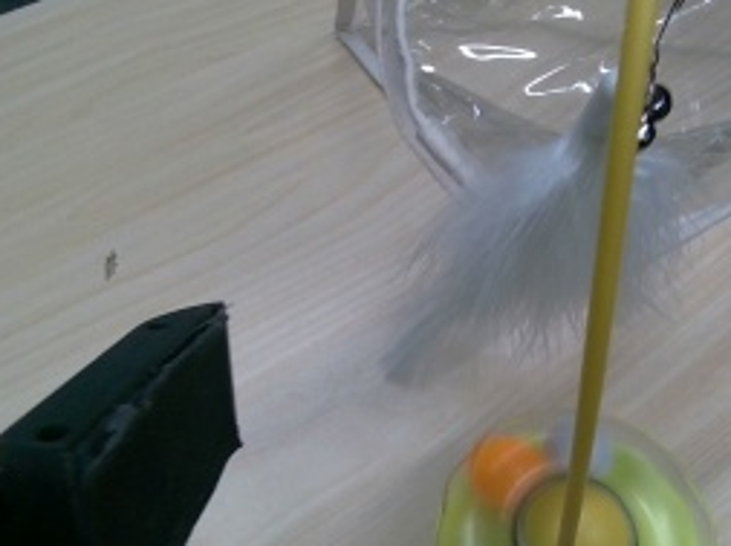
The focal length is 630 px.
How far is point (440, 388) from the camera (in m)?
0.273
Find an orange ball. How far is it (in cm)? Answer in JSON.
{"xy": [509, 463], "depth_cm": 20.4}
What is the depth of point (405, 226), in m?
0.313
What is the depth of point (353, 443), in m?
0.261
